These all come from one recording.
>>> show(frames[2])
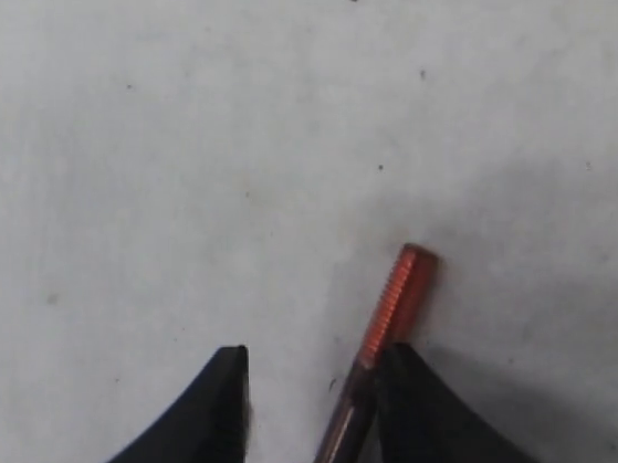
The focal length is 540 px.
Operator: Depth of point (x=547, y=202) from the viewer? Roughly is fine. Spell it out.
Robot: eleven centimetres
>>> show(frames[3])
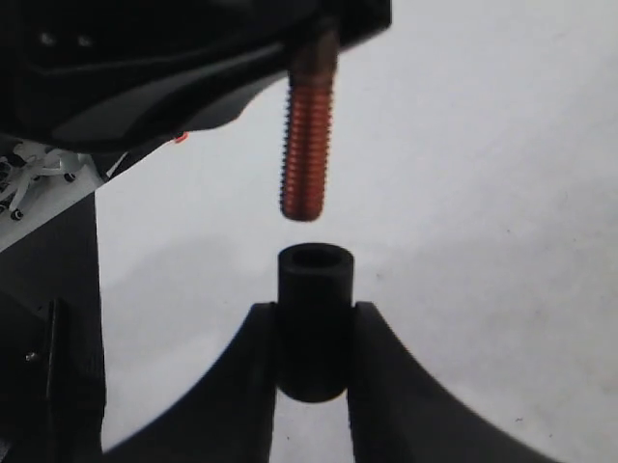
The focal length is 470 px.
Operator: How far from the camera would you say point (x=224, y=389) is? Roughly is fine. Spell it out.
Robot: eight centimetres
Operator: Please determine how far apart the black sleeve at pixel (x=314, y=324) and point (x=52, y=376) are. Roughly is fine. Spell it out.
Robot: thirty-three centimetres
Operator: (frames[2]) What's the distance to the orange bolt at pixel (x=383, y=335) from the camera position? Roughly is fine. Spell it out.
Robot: twelve centimetres
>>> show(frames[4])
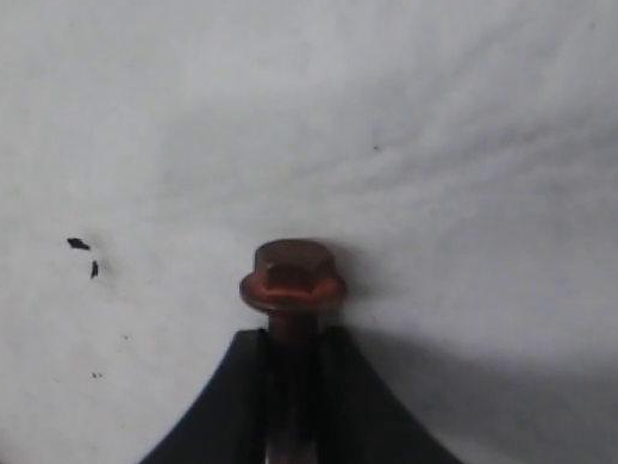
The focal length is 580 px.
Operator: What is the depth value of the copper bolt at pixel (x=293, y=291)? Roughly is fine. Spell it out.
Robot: ten centimetres
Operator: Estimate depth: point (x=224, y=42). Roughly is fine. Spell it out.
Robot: eleven centimetres
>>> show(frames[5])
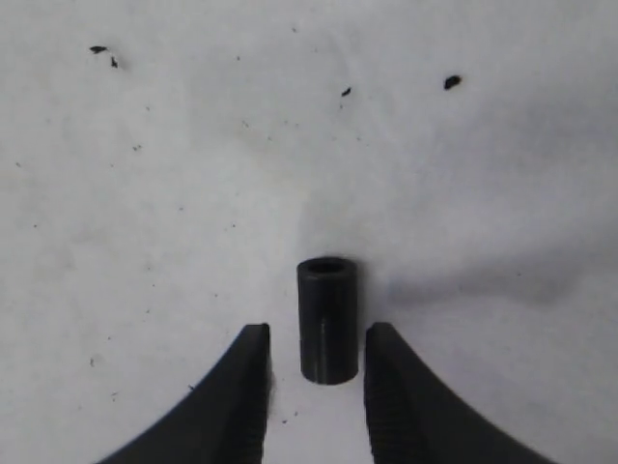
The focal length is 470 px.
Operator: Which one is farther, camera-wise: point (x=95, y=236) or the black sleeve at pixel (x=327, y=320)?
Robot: point (x=95, y=236)
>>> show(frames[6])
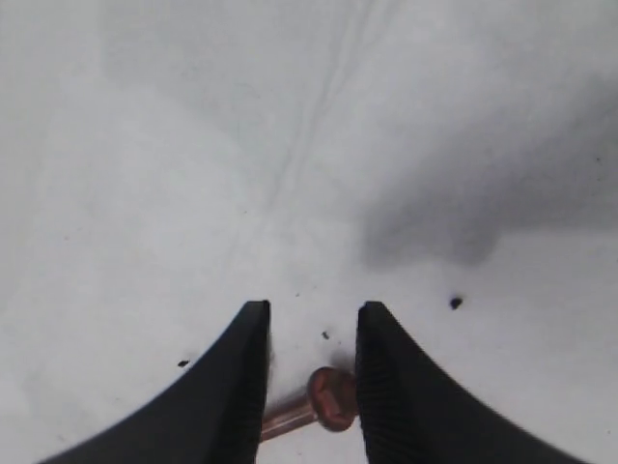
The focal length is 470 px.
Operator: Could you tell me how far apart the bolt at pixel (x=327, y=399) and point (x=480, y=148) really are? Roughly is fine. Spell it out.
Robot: nine centimetres
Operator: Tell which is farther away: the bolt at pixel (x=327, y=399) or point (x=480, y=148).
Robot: the bolt at pixel (x=327, y=399)
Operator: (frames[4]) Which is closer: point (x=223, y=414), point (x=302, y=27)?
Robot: point (x=223, y=414)
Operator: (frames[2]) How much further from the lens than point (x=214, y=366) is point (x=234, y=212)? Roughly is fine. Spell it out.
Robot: six centimetres
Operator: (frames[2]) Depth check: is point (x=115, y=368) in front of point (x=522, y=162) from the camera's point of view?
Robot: no
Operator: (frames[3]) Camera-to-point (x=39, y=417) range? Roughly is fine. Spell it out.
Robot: thirty-three centimetres
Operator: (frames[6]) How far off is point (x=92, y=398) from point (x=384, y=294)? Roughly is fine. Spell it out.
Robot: fifteen centimetres
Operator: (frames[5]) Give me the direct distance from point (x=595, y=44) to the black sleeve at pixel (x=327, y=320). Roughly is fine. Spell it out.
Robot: ten centimetres
